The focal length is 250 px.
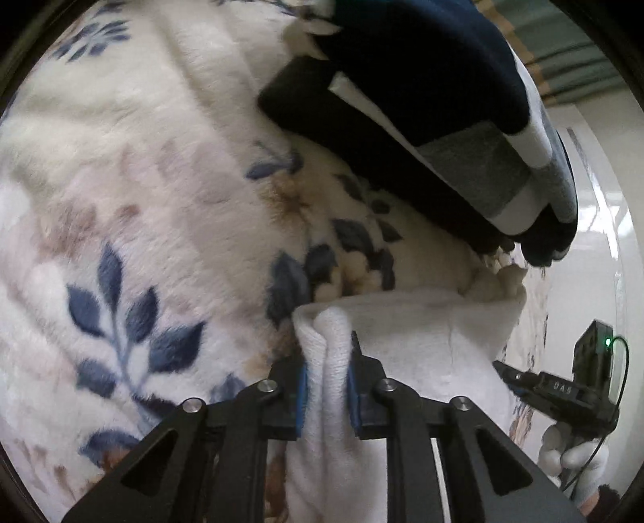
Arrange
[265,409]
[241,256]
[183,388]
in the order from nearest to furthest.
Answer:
[265,409], [183,388], [241,256]

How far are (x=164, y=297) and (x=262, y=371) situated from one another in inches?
2.38

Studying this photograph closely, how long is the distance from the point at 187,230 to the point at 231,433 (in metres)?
0.09

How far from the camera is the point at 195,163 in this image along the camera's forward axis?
0.11 m

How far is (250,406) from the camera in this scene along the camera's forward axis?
2.68 inches

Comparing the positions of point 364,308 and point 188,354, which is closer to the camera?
point 188,354

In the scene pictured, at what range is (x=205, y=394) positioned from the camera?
97 mm

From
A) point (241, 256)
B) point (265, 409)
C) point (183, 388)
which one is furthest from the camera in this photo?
point (241, 256)

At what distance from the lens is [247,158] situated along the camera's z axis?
13.4cm

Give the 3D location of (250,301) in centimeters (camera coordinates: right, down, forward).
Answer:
(-3.5, 1.5, 11.8)

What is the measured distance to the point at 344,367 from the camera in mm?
94

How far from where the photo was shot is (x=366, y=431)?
0.218 ft

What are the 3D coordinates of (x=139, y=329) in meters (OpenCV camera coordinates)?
(-0.085, 0.027, 0.088)

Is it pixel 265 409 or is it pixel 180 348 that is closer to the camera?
pixel 265 409

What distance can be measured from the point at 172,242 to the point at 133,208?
29mm

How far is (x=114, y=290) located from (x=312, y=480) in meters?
0.13

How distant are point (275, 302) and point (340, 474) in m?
0.10

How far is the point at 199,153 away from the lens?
0.11 metres

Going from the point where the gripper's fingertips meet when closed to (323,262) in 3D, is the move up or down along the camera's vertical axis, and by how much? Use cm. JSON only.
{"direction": "up", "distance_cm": 4.1}

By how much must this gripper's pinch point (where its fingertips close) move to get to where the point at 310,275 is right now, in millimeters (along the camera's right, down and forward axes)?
(-6, -33, 7)

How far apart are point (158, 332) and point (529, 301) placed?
0.62 metres

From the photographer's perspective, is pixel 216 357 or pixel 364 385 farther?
pixel 216 357

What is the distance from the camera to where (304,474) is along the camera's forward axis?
3.63 inches

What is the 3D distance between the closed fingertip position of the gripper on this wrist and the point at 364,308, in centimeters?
3.1

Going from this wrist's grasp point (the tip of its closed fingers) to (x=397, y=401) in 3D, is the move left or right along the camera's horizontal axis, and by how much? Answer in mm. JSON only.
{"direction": "right", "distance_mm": 25}

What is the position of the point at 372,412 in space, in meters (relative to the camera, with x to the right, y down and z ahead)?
(0.017, 0.047, 0.071)

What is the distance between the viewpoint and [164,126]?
99 millimetres
